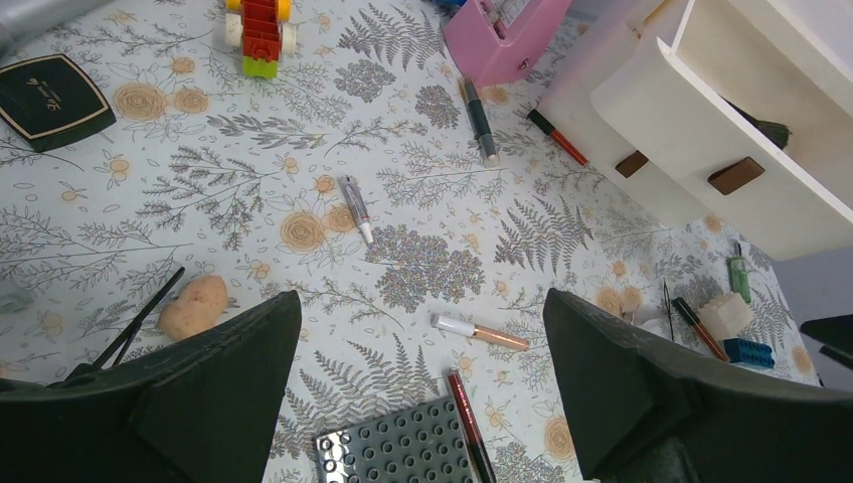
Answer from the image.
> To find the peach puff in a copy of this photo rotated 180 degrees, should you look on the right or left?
right
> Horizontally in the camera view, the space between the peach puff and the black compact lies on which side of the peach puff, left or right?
left
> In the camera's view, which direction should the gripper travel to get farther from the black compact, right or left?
right
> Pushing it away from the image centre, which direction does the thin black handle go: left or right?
left
